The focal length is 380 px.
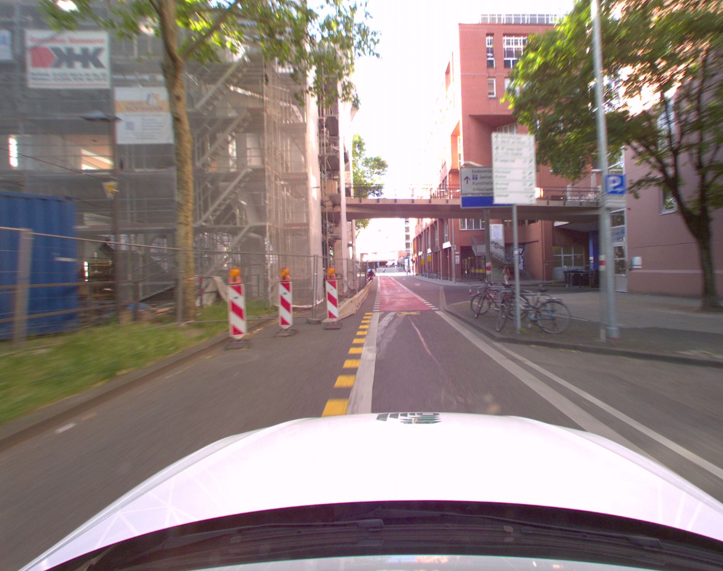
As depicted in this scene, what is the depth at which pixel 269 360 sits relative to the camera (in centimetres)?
701

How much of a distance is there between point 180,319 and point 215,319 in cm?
101

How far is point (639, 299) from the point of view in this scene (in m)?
14.3

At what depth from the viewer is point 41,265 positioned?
25.4 feet

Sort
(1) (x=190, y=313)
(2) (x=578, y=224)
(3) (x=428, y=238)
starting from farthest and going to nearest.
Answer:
(3) (x=428, y=238), (2) (x=578, y=224), (1) (x=190, y=313)

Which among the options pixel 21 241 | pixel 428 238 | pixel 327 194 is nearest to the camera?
pixel 21 241

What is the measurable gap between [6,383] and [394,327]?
23.9ft

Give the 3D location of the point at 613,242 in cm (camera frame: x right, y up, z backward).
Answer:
(1290, 212, -1821)

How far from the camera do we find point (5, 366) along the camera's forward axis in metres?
5.67

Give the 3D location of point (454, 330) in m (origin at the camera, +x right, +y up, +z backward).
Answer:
(2.40, -1.11, -9.59)

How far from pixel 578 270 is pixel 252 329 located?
3087 cm

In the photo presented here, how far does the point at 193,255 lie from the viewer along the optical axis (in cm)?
1088

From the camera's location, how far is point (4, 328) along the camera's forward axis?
7.44m

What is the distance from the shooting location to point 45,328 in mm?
7807

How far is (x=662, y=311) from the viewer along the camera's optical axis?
10639mm

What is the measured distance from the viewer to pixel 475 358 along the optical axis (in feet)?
21.6

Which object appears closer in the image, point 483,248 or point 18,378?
point 18,378

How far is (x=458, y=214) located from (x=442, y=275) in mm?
23002

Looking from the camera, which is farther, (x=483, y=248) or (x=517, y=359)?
(x=483, y=248)

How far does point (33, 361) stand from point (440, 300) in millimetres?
15769

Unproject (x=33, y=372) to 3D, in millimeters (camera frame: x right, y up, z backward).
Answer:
(-4324, -1132, -5741)

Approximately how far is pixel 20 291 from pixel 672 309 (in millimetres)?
15380

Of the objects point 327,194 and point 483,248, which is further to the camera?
point 483,248
